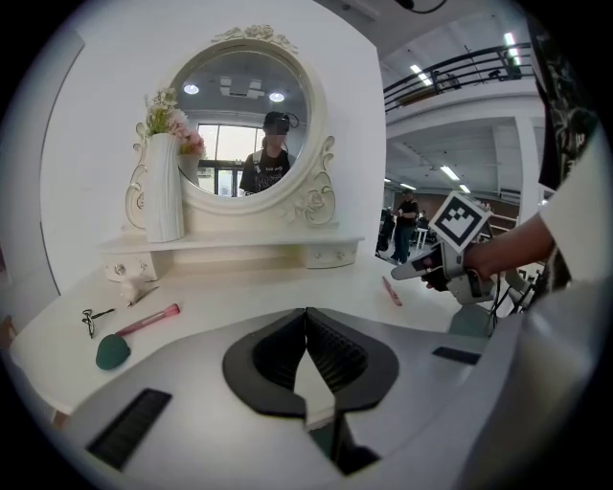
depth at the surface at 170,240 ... 0.251 meters
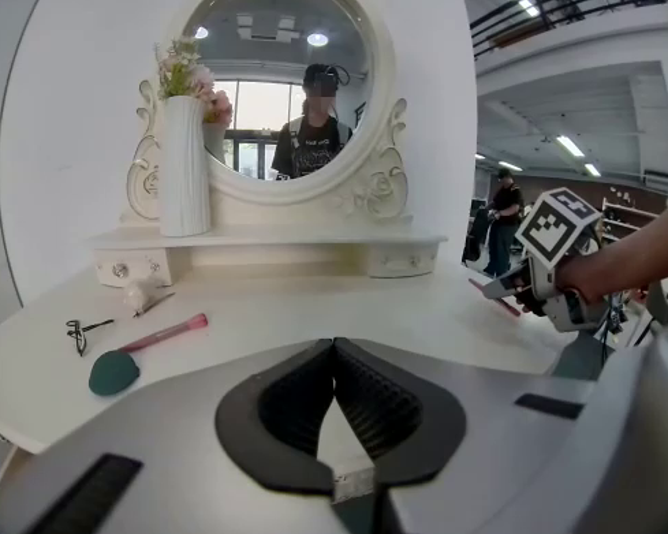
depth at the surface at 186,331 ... 0.225 meters
